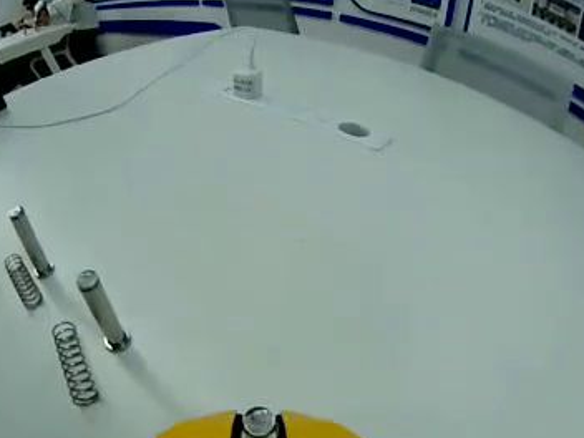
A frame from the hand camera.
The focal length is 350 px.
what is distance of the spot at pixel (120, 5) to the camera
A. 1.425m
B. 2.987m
B.
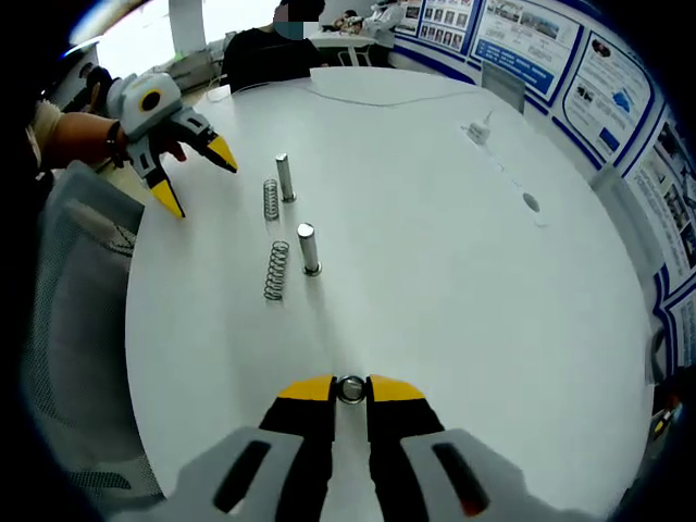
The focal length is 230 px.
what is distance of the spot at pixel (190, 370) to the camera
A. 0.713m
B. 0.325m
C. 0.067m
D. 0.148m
D.
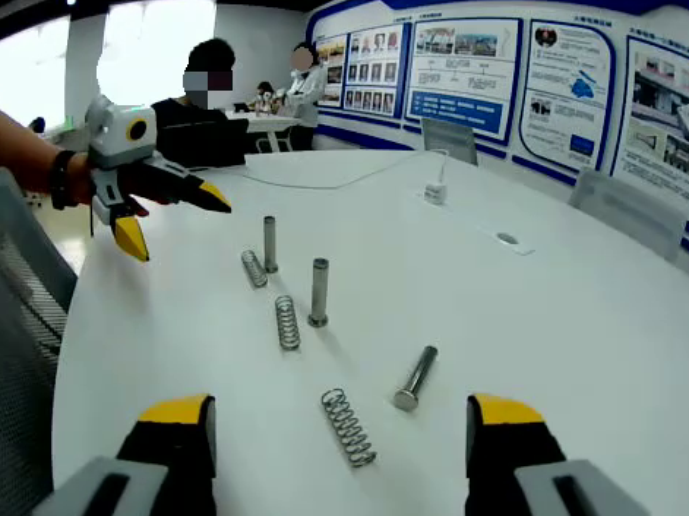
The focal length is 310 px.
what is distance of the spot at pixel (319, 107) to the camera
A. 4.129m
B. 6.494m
A.
